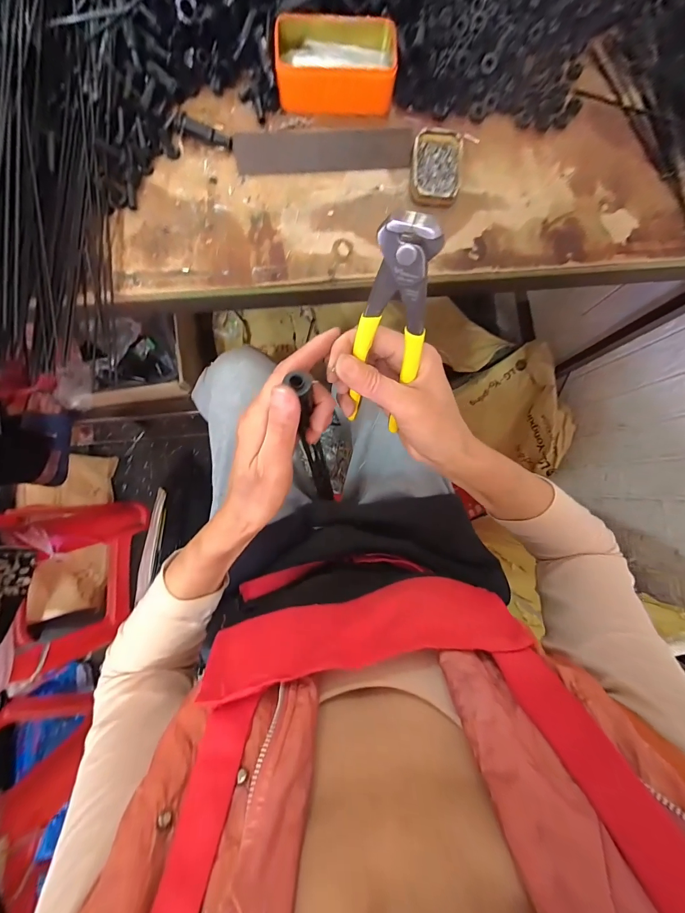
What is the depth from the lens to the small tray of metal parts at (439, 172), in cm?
43.9
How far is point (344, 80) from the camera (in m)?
0.41
